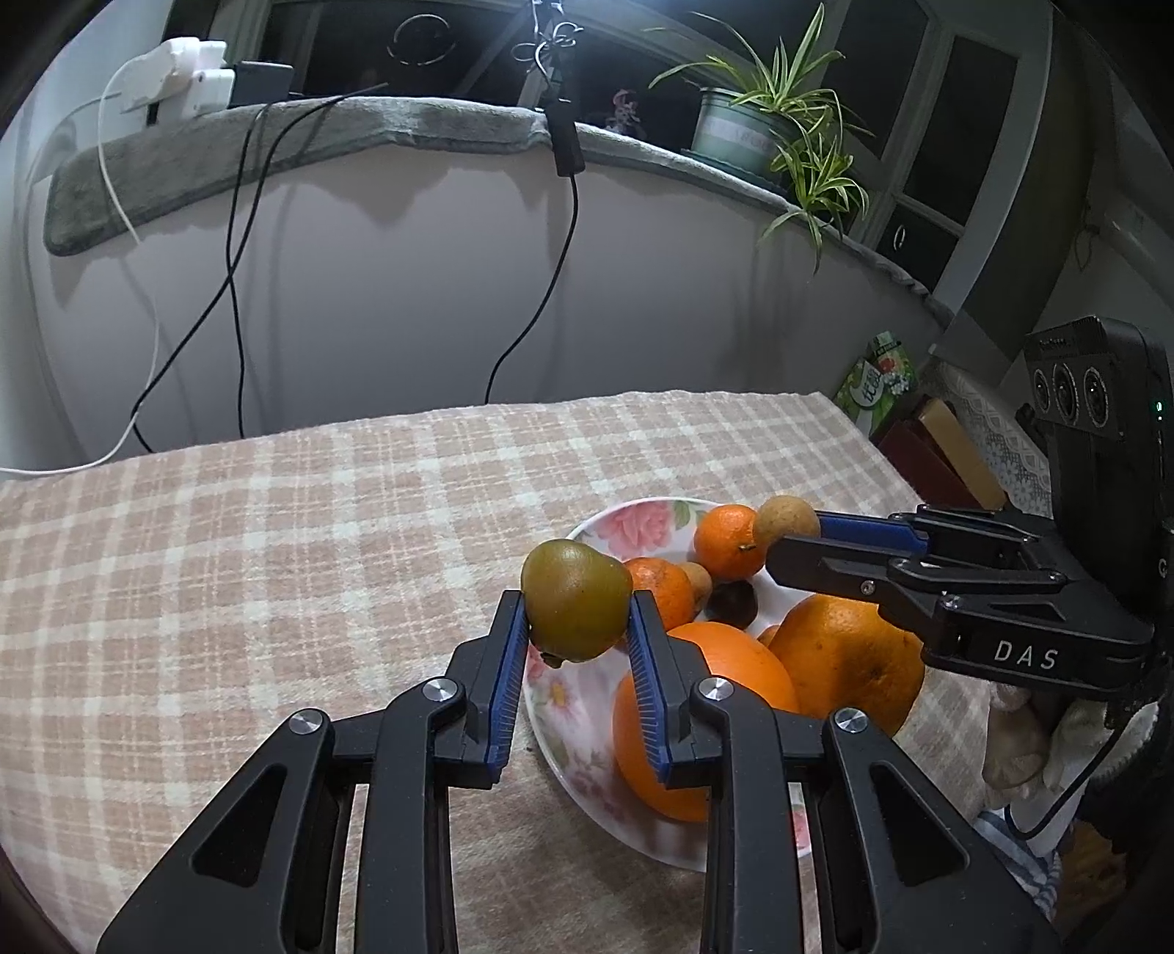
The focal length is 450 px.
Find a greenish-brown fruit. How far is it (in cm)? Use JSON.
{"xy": [577, 591], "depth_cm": 10.7}
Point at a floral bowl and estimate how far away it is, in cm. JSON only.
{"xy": [569, 700], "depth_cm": 14.9}
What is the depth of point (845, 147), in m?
1.097
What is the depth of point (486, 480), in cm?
24.6
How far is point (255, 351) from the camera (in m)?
0.308
